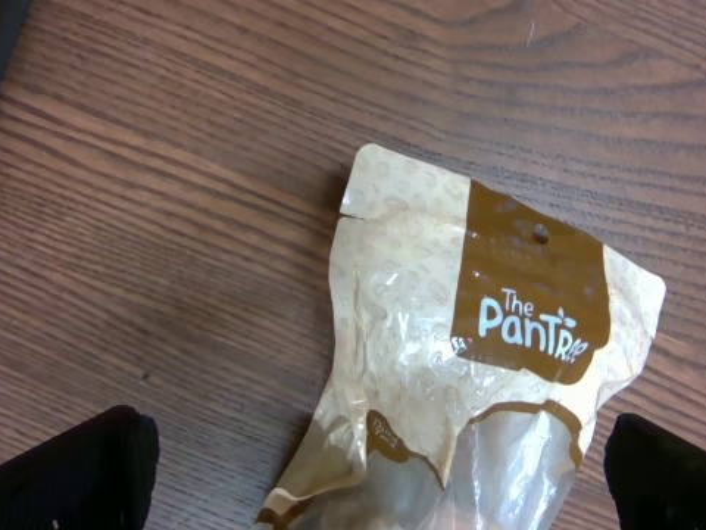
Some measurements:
(1) Depth to the spot at (464, 346), please.
Solution: roughly 152 millimetres
(2) Depth to the spot at (383, 318), please.
Solution: roughly 155 millimetres
(3) Depth to the spot at (600, 333), please.
Solution: roughly 173 millimetres
(4) Depth to the spot at (519, 306), please.
Solution: roughly 159 millimetres
